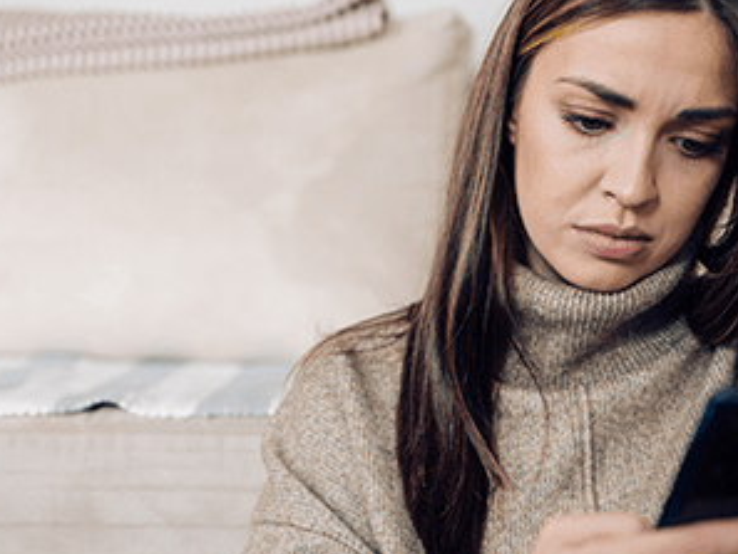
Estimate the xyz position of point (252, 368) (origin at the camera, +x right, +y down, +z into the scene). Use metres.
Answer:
(-0.16, 0.13, 1.35)

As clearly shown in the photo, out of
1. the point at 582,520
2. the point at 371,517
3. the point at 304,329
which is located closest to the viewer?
the point at 582,520

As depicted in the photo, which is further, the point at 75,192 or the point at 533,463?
the point at 75,192

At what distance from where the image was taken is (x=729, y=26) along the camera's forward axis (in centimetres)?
66

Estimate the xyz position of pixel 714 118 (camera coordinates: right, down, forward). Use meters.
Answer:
(0.23, -0.10, 0.64)

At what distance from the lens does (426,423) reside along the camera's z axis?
0.66 m

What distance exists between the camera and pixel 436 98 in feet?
5.01

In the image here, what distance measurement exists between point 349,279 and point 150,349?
0.31 meters

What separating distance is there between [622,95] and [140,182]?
3.21 ft

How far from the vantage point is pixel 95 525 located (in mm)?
1026

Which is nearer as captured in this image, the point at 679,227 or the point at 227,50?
the point at 679,227

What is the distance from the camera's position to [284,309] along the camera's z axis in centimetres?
141

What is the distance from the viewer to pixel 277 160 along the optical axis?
1.48 m

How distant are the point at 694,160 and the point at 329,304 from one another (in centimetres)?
80

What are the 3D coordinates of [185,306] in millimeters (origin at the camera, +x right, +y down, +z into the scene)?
(-265, 44, 1418)

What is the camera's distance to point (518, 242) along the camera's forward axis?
29.1 inches

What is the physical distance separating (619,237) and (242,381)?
0.68m

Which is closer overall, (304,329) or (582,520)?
(582,520)

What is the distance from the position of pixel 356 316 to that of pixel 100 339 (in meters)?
0.37

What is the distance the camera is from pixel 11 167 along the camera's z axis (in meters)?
1.51

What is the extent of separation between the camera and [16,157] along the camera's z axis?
59.6 inches

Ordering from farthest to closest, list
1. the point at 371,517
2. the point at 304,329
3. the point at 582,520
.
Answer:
the point at 304,329
the point at 371,517
the point at 582,520

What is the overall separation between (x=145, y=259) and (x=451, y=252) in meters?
0.80
